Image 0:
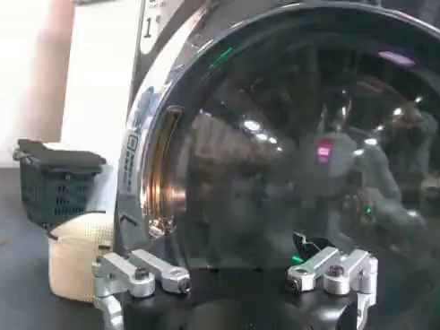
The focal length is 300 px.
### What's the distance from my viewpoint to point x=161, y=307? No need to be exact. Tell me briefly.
Estimated at 121 millimeters.

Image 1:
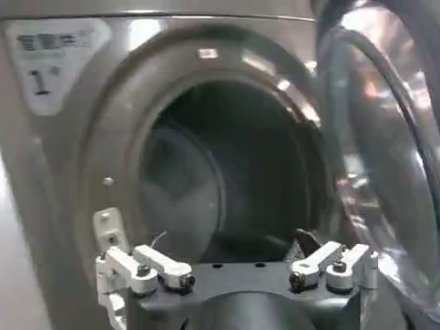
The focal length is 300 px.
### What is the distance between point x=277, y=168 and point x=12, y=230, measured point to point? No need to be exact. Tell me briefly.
The distance is about 850 millimeters.

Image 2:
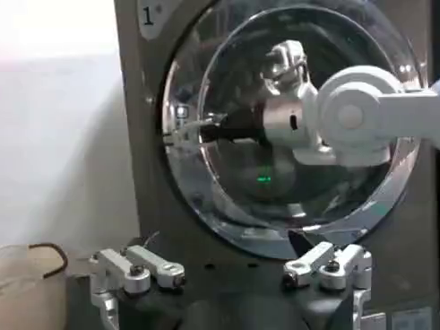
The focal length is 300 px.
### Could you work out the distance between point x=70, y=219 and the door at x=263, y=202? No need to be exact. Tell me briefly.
Approximately 941 millimeters.

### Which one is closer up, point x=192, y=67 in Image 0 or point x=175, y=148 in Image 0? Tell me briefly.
Point x=192, y=67 in Image 0 is nearer.

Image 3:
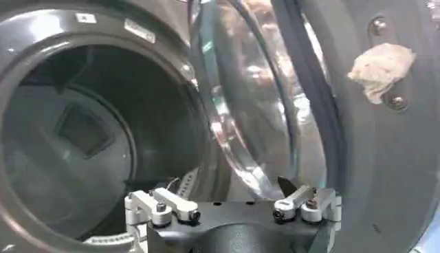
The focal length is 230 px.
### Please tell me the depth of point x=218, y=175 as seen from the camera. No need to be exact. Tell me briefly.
I'd say 593 millimeters.

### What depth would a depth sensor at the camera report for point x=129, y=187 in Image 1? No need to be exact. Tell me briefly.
Its depth is about 431 millimeters.

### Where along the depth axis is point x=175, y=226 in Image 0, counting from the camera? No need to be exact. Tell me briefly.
It's 455 millimeters away.

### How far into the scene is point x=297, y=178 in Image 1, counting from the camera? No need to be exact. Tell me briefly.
About 613 millimeters from the camera.

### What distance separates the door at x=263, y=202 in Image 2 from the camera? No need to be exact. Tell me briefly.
Depth: 612 millimeters.

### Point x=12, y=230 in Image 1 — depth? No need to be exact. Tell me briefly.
Roughly 919 millimeters.

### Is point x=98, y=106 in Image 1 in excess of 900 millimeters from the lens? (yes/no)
no

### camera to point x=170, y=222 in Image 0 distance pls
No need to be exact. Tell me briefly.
It's roughly 451 millimeters from the lens.

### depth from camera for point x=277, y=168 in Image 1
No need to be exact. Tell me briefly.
Depth: 607 millimeters.

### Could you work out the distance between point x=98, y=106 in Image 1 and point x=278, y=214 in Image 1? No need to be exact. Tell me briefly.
Approximately 399 millimeters.

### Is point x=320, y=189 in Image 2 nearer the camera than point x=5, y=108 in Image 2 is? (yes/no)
yes

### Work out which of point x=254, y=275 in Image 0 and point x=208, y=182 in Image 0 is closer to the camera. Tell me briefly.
Point x=254, y=275 in Image 0 is closest.

